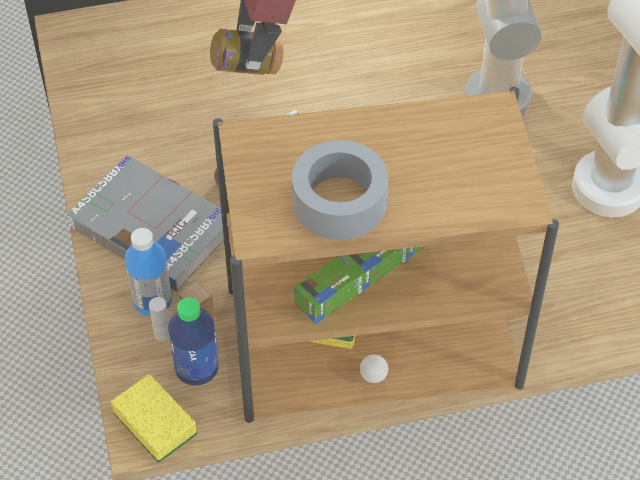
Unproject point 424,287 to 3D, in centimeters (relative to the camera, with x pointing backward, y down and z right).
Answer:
(-191.1, 6.3, 13.8)

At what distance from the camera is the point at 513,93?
73.60 inches

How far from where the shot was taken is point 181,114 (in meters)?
2.353

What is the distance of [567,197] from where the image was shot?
2.250 m

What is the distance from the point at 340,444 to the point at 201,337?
0.921 metres

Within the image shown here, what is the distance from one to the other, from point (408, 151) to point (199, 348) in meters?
0.412

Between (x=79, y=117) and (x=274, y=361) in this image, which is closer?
(x=274, y=361)

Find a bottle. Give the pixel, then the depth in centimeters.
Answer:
(147, 271), 203.3 centimeters

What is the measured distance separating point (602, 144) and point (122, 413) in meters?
0.796

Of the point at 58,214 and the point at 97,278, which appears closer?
the point at 97,278

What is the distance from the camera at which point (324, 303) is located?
1854mm

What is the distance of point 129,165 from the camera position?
2.251 metres

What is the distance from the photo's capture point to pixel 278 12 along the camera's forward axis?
2.081 m

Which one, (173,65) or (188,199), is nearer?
(188,199)

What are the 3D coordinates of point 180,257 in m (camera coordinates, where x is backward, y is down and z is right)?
(-2.147, 0.026, -0.206)

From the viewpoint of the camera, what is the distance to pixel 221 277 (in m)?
2.162

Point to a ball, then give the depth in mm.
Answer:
(374, 368), 2006 mm

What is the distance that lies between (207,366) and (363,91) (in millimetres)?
597

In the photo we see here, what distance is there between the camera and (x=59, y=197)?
3.187m
